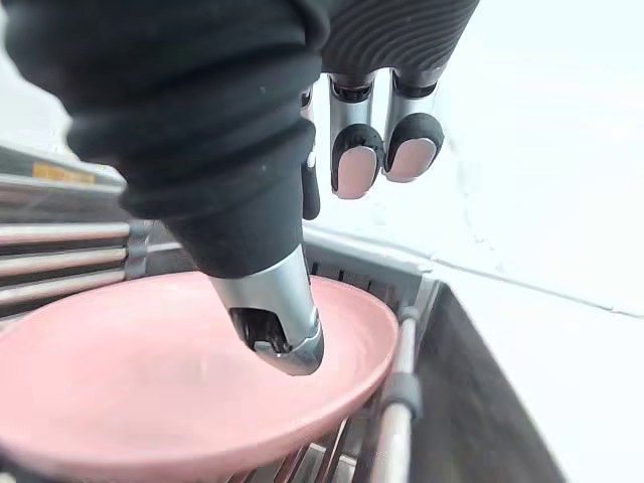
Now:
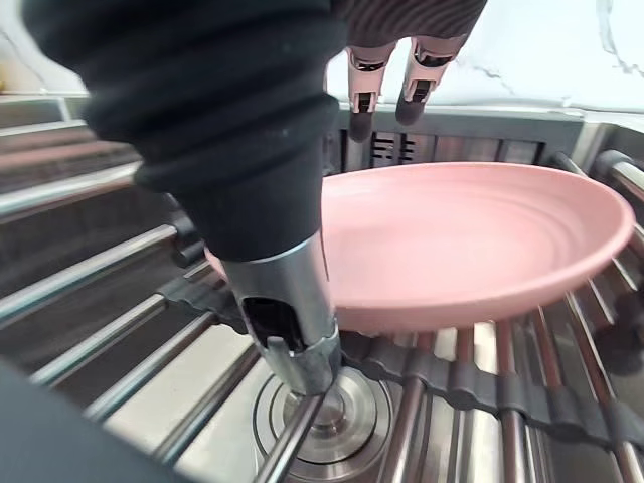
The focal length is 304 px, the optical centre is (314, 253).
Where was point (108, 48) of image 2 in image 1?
on the gripper
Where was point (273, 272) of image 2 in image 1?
on the gripper
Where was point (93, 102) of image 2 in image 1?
on the gripper
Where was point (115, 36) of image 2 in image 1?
on the gripper
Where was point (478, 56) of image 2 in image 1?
hidden
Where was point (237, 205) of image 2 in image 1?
on the gripper
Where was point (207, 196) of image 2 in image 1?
on the gripper
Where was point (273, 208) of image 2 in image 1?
on the gripper
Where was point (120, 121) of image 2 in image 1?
on the gripper
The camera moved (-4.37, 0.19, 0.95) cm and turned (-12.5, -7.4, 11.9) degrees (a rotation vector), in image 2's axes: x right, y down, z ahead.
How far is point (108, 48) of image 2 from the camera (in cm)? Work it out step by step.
Same point in image 1: it moves with the camera, so can't triangulate
Depth ≈ 3.4 cm
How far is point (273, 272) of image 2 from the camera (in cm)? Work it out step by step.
Same point in image 1: it moves with the camera, so can't triangulate
Depth ≈ 5.5 cm
